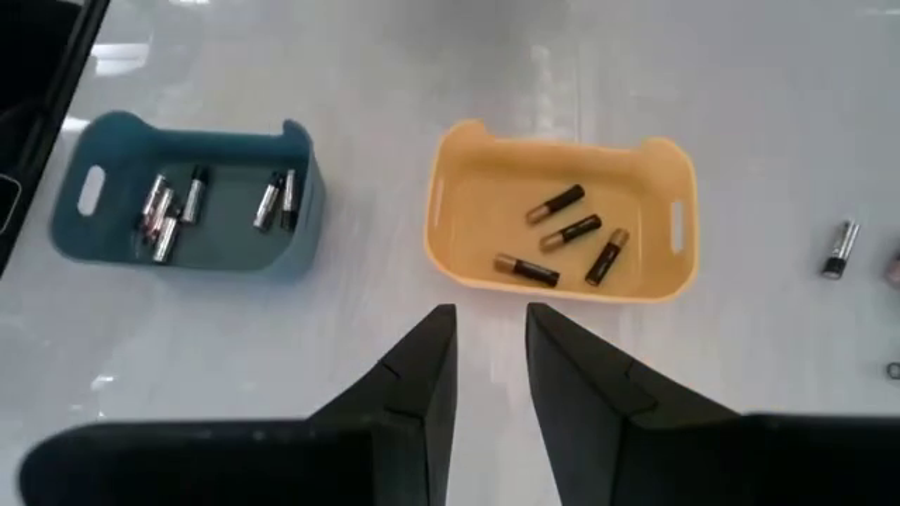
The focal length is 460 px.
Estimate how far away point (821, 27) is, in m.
0.364
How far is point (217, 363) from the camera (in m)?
0.304
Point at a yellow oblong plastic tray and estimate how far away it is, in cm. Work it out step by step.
Location: (498, 176)
Edge pixels: (556, 296), (570, 143)
Apparent span = √((570 − 556)² + (296 − 143)²) = 154 px
Actual span ≈ 10.1 cm
Depth = focal length × actual span / apparent span = 460 × 10.1 / 154 = 30.2 cm
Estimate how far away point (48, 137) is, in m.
0.360
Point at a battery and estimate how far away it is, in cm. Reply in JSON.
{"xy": [836, 264], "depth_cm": 29.9}
